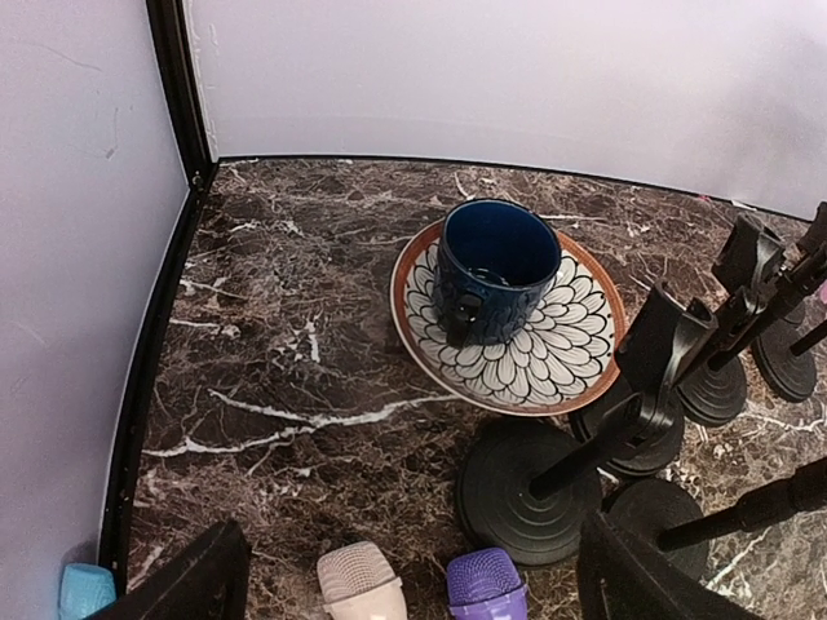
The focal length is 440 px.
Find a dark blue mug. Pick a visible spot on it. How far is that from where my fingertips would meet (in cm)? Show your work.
Where the fingertips would meet: at (413, 546), depth ≈ 9.2 cm
Dark blue mug: at (498, 257), depth ≈ 36.3 cm
Ahead = object depth − fingertip depth = 36.3 − 9.2 = 27.1 cm
Right of the fingertips ≈ 7.7 cm
Down from the fingertips ≈ -9.9 cm
Straight-line distance = √(ahead² + right² + down²) = √(27.1² + 7.7² + (-9.9)²) = 29.9 cm
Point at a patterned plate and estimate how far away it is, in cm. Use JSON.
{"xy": [556, 367], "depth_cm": 35.0}
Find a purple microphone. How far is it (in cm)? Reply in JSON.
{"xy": [486, 588], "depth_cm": 21.9}
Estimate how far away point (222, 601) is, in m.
0.078
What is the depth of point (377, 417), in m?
0.322
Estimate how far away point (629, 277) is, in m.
0.435
